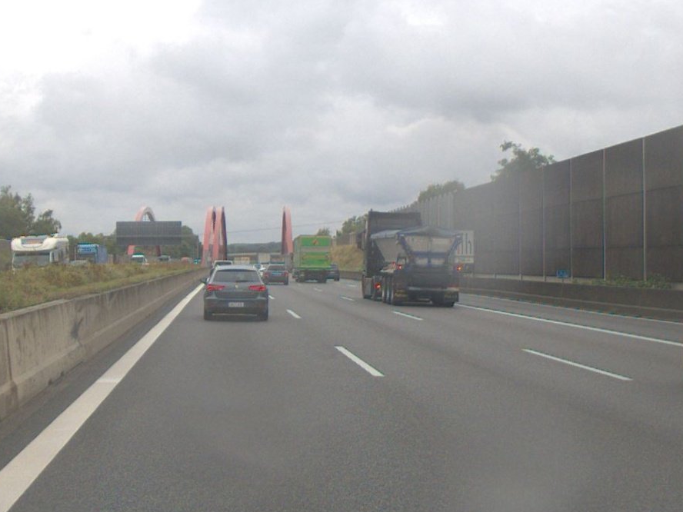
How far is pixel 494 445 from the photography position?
35.4 feet

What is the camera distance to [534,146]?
7725 centimetres

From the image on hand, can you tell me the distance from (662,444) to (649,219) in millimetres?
38036

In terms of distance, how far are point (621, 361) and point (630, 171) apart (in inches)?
1194

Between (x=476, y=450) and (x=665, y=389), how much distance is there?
21.2ft

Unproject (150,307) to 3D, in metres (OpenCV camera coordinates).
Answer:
(-5.52, 1.42, 35.53)

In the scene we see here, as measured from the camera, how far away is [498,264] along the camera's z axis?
7323 centimetres

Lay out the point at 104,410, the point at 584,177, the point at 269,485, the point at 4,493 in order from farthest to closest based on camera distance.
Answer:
the point at 584,177 → the point at 104,410 → the point at 269,485 → the point at 4,493

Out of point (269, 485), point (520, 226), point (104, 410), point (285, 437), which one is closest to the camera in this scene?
point (269, 485)

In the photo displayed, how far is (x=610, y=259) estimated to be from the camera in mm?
52759

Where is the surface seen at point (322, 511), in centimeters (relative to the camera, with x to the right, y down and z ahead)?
(-12, 151, 772)

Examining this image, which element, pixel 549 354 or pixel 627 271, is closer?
pixel 549 354

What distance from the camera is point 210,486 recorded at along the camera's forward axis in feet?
28.1

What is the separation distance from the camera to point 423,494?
8448mm

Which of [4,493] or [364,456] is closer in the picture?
[4,493]

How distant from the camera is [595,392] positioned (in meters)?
15.5

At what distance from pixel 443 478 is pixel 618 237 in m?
43.9

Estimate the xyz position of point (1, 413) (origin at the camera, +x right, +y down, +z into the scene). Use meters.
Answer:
(-3.13, 1.39, 11.25)

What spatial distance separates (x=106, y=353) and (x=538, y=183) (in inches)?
1829

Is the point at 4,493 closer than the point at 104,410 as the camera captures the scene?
Yes

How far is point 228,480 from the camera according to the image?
8.75 metres

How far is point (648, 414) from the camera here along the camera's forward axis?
13466mm

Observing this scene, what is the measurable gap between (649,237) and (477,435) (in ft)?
125
